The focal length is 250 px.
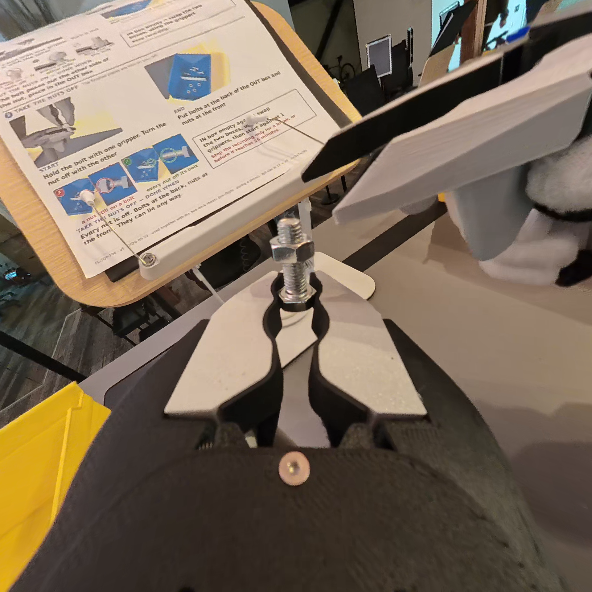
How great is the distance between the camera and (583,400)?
0.19 metres

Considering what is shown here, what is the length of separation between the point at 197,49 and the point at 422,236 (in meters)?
0.36

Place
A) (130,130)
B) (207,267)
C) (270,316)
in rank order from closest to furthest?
(270,316)
(130,130)
(207,267)

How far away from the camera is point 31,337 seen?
3387 mm

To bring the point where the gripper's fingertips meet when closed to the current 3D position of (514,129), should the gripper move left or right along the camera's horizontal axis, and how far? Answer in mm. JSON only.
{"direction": "right", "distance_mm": 55}

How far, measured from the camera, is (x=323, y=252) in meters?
0.44

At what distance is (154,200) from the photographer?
230mm

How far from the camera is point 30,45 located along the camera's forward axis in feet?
0.86

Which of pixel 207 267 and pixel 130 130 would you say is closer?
pixel 130 130

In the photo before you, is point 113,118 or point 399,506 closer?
point 399,506

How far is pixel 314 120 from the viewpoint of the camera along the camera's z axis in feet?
0.86

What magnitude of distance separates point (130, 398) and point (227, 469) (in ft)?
0.12

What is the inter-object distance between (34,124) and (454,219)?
1.164 ft

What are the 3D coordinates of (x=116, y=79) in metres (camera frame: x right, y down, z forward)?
(-0.178, -0.215, 0.247)

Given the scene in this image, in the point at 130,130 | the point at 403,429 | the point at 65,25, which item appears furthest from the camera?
the point at 65,25

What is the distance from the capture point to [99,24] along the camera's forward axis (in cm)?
27.1

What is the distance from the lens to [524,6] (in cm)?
382.5

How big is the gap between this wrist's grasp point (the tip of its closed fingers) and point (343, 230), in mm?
357

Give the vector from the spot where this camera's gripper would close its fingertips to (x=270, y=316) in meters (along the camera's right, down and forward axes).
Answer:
(-0.010, 0.018, -0.044)

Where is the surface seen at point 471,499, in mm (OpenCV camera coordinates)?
(34, 39, 48)

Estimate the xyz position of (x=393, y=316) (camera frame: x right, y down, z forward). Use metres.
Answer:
(0.117, 0.025, 0.298)

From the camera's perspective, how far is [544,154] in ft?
0.22

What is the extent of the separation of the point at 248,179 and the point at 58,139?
177 mm

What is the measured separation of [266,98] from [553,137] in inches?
10.93

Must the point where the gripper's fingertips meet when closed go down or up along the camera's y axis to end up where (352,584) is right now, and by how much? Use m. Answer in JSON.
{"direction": "down", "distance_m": 0.053}

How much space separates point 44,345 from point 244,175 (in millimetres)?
4221

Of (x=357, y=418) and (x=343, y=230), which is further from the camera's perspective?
(x=343, y=230)
